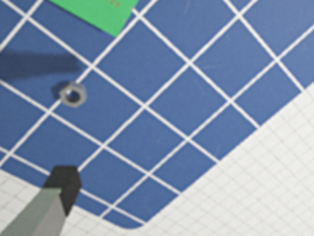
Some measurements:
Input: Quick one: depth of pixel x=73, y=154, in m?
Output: Depth: 0.283 metres.
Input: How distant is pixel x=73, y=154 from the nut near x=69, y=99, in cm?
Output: About 5.4 centimetres, straight-line.
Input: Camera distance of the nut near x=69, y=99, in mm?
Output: Roughly 251 millimetres from the viewpoint.
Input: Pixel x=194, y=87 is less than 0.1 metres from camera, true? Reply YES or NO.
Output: NO
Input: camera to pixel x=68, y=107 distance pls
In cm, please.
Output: Looks like 25.9 centimetres.
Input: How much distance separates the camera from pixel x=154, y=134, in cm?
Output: Pixel x=154, y=134 sits about 27.8 centimetres away.
